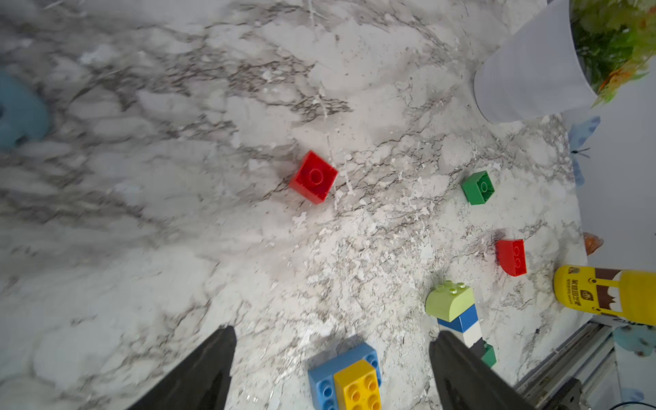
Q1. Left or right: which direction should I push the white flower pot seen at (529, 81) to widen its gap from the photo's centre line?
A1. right

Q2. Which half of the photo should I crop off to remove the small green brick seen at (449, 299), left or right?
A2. right

